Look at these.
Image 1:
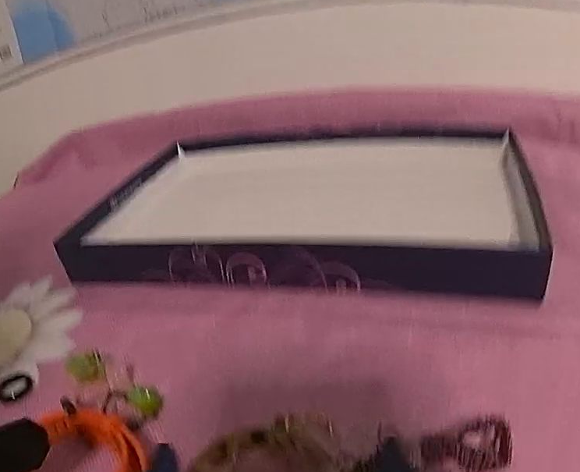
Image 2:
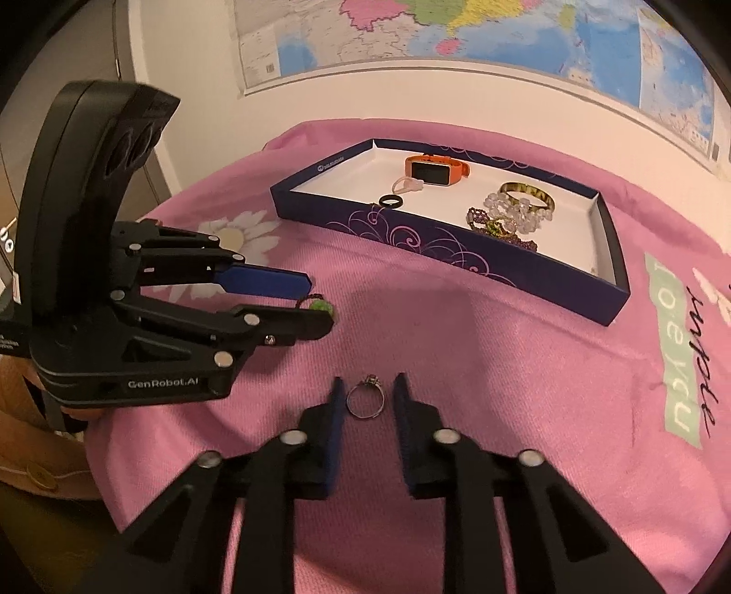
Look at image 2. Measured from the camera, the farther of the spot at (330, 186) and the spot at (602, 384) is the spot at (330, 186).
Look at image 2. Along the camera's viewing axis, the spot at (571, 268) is 5.1 inches out.
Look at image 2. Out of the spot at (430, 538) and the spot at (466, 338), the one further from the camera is the spot at (466, 338).
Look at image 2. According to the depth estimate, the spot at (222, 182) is 14.5 inches from the camera.
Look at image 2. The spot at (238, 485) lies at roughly 2.4 inches from the camera.
